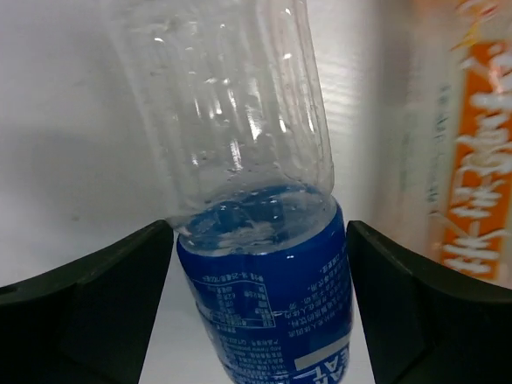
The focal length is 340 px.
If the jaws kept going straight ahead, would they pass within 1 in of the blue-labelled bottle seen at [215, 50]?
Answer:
nope
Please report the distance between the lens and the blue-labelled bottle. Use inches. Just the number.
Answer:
5.5
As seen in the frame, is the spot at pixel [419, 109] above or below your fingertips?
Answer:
above
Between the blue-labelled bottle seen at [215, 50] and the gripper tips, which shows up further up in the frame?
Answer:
the blue-labelled bottle seen at [215, 50]
